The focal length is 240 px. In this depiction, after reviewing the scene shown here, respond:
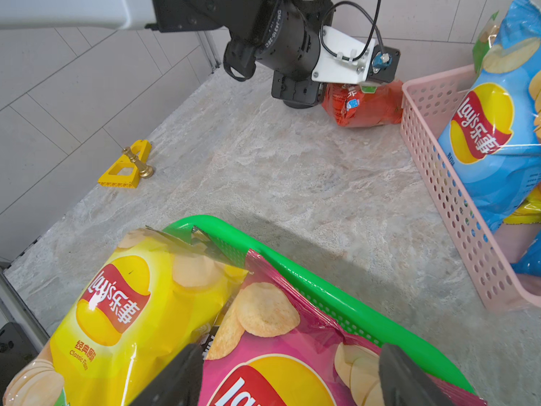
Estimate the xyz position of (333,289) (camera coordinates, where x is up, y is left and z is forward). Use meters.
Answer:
(-0.079, -0.062, 0.230)

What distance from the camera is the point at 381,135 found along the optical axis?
451 mm

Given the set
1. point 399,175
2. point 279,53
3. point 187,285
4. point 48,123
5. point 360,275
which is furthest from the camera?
point 48,123

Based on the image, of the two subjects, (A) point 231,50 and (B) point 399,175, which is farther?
(B) point 399,175

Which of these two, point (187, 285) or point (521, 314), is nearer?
point (187, 285)

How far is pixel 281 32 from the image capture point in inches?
9.64

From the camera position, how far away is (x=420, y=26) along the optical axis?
0.436 meters

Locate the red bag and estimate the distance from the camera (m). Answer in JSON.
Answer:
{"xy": [368, 108], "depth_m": 0.407}

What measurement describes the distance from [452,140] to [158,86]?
28.19 inches

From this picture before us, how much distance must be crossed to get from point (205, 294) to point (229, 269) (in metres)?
0.027

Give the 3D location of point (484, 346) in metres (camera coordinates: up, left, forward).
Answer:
(-0.148, -0.236, 0.241)

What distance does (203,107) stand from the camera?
0.686 meters

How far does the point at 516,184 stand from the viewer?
244 millimetres

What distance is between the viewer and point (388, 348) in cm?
8.3

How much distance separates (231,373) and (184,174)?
439mm

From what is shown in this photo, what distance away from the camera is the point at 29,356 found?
1.275 feet

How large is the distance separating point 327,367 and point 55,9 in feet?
0.910

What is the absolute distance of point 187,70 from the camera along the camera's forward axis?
759 millimetres
